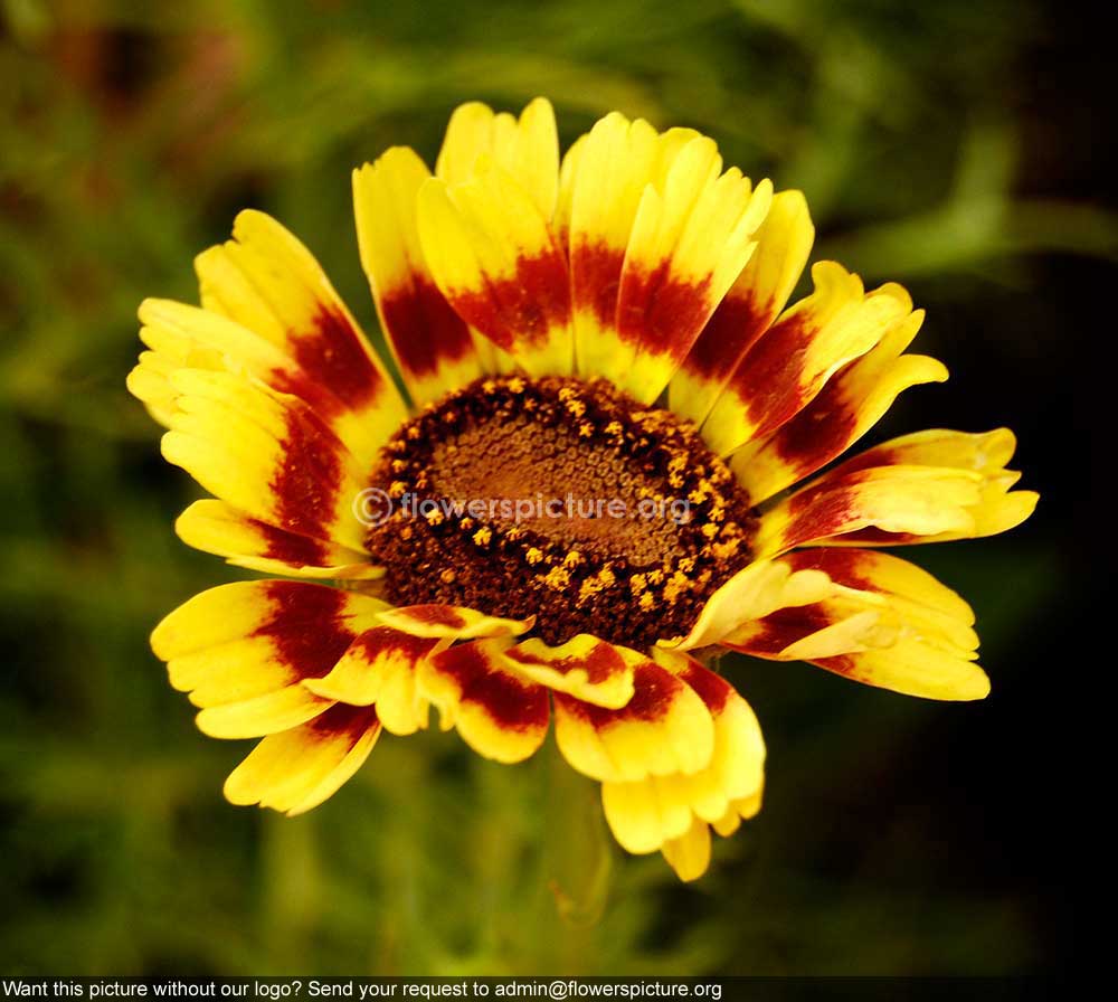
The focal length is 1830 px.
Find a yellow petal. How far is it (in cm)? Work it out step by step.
Location: (305, 762)
Edges: (229, 802), (379, 722)
Size in pixels = √((379 − 229)² + (802 − 722)²) = 170 px
Physical size ≈ 1.1 cm
Depth = focal length × physical size ÷ size in pixels = 1830 × 1.1 ÷ 170 = 11.8 cm
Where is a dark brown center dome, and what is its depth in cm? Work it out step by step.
Location: (559, 510)
Edges: (371, 483), (750, 537)
Size in pixels = √((750 − 371)² + (537 − 483)²) = 383 px
Physical size ≈ 2.7 cm
Depth = focal length × physical size ÷ size in pixels = 1830 × 2.7 ÷ 383 = 12.9 cm
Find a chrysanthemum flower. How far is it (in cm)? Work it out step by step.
Location: (571, 422)
Edges: (162, 448), (1034, 495)
Size in pixels = √((1034 − 162)² + (495 − 448)²) = 873 px
Physical size ≈ 6.0 cm
Depth = focal length × physical size ÷ size in pixels = 1830 × 6.0 ÷ 873 = 12.6 cm
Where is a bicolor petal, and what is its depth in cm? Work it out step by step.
Location: (875, 627)
Edges: (744, 625), (976, 648)
Size in pixels = √((976 − 744)² + (648 − 625)²) = 233 px
Physical size ≈ 1.5 cm
Depth = focal length × physical size ÷ size in pixels = 1830 × 1.5 ÷ 233 = 11.8 cm
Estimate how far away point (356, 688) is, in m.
0.11
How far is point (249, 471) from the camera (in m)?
0.12
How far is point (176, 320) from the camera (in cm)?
12.9
